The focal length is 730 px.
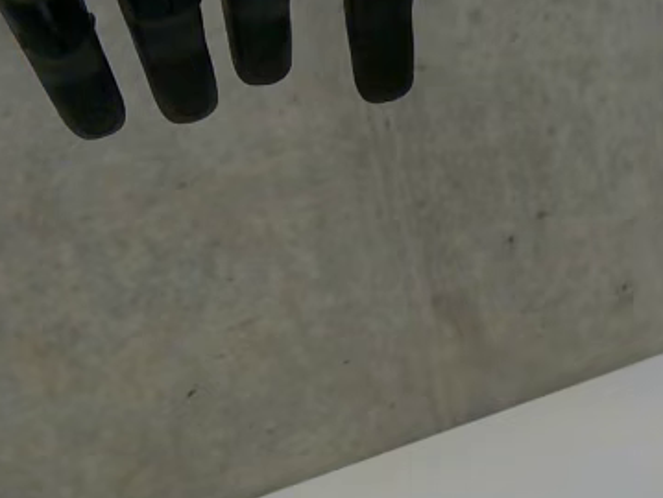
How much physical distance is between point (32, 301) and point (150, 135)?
6.14 inches

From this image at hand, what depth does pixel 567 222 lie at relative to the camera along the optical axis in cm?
72.4

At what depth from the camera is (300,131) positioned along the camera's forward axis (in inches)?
24.79

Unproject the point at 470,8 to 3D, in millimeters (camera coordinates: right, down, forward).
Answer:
(128, -220, 675)

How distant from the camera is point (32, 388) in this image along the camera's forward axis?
1.876 ft

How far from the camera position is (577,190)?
726 mm

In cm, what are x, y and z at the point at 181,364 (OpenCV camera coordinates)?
(-12.3, 9.6, 60.7)

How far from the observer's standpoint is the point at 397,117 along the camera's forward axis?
658mm

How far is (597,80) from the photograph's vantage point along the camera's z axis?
72.6 centimetres

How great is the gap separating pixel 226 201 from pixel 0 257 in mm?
173

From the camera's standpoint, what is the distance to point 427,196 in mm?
672

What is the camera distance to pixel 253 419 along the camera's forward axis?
0.628 metres

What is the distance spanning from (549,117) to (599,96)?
6.5 centimetres

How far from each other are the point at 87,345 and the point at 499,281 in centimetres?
37.8

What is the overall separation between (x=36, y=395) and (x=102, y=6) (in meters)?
0.298

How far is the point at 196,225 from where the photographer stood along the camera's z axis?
0.606m

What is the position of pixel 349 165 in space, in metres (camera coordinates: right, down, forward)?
(0.017, -0.073, 0.646)

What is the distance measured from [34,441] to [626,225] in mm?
599
